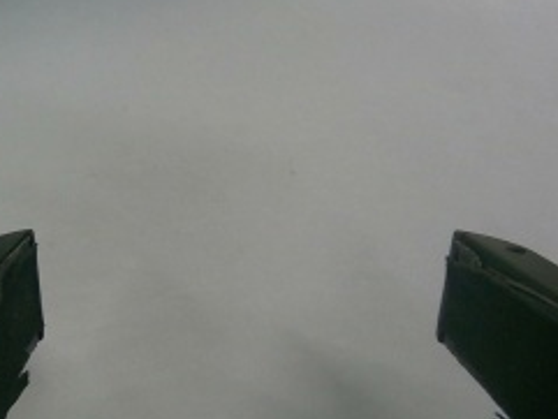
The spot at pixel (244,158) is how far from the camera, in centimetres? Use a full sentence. In this image, the depth of the spot at pixel (244,158) is roughly 15.5 centimetres.
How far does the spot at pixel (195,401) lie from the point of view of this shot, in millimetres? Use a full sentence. Looking through the camera, the spot at pixel (195,401) is about 112 millimetres away.
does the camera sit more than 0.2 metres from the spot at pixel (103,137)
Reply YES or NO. NO
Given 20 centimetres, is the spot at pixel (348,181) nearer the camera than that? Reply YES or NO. YES
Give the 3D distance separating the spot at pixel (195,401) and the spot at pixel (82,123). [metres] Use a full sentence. The segment joining the spot at pixel (195,401) and the spot at pixel (82,123) has a length of 0.090 metres.
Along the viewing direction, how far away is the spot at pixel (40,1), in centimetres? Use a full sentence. The distance from the camera to the spot at pixel (40,1) is 17.8 centimetres.
